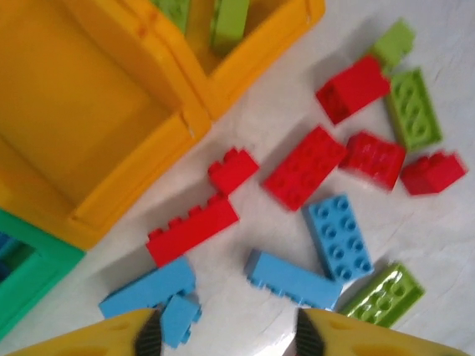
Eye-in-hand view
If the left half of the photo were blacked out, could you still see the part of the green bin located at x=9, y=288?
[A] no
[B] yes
A
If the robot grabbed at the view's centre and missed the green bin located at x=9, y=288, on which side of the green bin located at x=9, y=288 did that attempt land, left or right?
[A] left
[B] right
B
